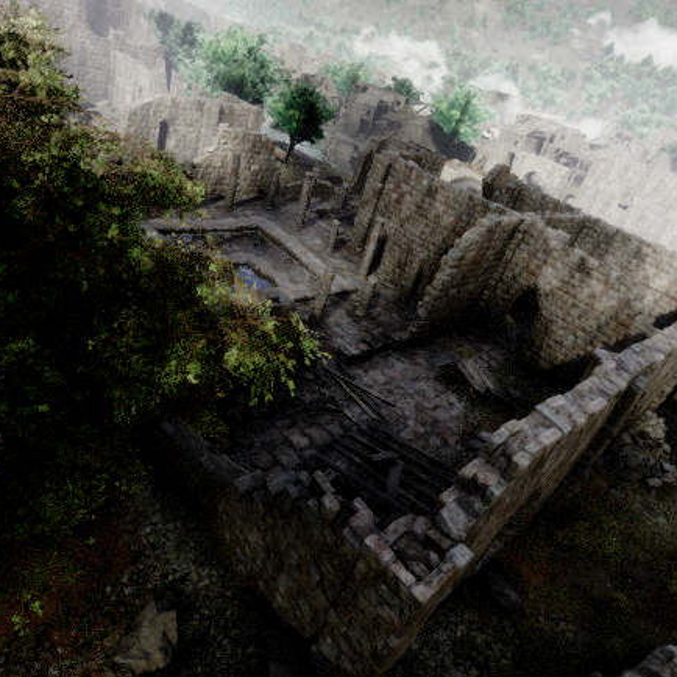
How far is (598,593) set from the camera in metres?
15.5

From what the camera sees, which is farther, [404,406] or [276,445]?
[404,406]

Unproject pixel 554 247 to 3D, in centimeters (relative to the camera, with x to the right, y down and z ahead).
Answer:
(1091, -465, 2502)

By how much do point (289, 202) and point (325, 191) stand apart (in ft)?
15.9

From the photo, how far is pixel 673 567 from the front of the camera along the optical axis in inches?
670

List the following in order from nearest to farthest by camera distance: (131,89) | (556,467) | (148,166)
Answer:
(148,166)
(556,467)
(131,89)

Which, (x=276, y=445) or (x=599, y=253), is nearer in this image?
(x=276, y=445)

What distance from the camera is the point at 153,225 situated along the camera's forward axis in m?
28.6

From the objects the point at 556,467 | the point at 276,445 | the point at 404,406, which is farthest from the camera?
the point at 404,406

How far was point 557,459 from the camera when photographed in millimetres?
12287

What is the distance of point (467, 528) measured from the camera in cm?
899

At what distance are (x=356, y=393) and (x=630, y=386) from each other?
10137 millimetres

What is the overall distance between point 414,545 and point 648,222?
229 feet

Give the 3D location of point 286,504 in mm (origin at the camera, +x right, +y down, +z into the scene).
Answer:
(-1134, 3584, 10947)

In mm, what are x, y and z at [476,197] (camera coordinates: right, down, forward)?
(7728, -7947, 27682)

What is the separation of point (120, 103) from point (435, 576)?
62.5 m

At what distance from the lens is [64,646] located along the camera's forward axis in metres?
11.3

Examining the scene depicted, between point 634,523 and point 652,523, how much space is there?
33.7 inches

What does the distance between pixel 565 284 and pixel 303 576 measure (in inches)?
797

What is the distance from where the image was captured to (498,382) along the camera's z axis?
24965 mm

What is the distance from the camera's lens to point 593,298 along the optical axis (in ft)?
79.6

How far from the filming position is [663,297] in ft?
99.8

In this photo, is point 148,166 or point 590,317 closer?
point 148,166
